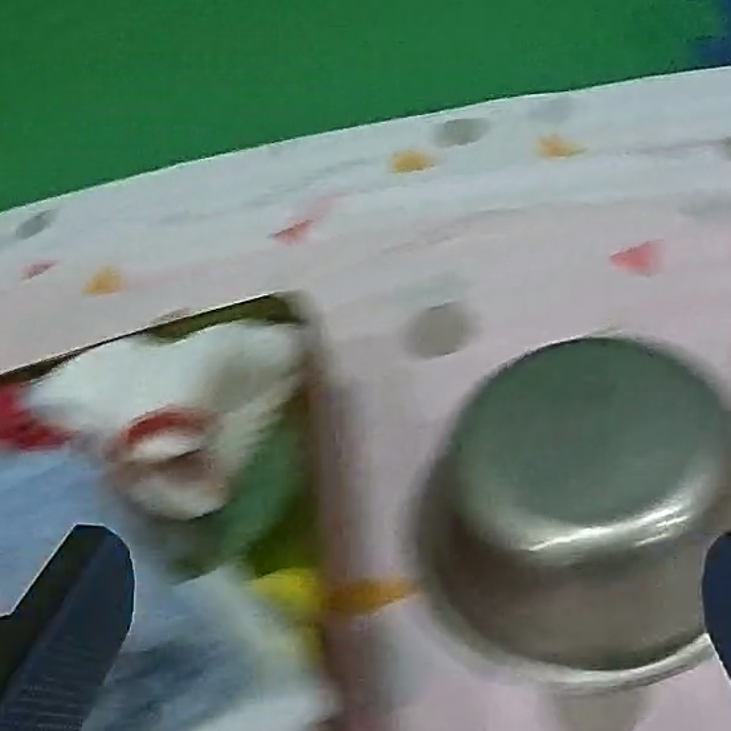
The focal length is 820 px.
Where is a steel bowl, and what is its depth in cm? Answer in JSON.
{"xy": [588, 476], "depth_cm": 22.5}
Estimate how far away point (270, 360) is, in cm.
28.2
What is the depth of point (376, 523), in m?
0.282
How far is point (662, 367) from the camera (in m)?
0.249
